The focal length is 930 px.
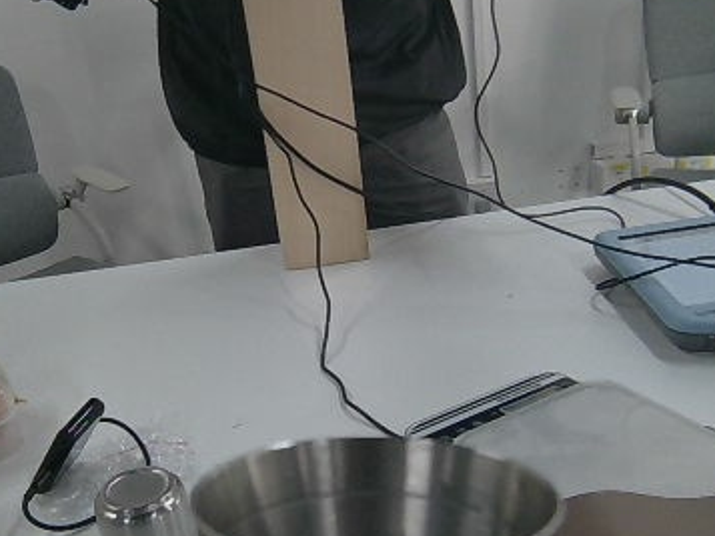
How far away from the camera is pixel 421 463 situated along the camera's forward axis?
23.1cm

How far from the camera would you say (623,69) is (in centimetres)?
241.0

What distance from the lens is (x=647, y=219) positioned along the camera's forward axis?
105.0cm

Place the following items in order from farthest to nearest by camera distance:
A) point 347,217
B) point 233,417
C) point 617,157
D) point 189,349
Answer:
1. point 617,157
2. point 347,217
3. point 189,349
4. point 233,417

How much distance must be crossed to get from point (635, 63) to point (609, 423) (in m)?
1.962

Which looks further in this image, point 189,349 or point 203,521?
point 189,349

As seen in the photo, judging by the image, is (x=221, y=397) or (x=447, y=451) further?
(x=221, y=397)

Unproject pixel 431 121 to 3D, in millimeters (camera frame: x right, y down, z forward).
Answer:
(106, -213, 1378)

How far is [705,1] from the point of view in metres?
2.117

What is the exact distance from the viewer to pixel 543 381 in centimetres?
70.7

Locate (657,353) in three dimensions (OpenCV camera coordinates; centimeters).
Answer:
(24.4, 7.0, 77.5)

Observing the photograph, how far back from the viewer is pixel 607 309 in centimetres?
86.0

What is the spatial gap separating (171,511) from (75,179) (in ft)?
5.109

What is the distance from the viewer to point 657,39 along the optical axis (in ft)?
7.093

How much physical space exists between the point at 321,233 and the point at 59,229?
48.57 inches

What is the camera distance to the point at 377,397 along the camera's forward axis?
0.751 meters

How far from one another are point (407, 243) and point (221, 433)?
0.405m

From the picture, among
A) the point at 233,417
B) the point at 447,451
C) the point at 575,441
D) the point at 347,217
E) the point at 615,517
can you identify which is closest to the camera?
the point at 447,451

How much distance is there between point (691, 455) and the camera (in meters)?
0.579

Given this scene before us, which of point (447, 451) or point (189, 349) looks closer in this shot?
point (447, 451)

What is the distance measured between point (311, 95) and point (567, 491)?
0.530m

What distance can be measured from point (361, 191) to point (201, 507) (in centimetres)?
80.1

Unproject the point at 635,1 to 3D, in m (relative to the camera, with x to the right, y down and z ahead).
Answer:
(0.671, -0.645, 2.352)
